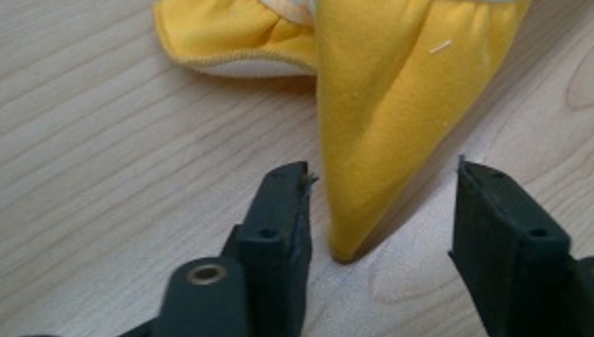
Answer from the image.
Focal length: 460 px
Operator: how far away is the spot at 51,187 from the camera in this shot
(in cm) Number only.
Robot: 14.3
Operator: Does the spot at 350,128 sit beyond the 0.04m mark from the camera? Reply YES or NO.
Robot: YES.
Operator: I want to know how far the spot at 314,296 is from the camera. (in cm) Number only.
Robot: 12.7
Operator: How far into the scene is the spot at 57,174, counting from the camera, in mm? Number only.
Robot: 145
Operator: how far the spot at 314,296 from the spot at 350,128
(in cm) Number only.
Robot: 5.0
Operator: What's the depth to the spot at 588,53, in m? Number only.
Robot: 0.165
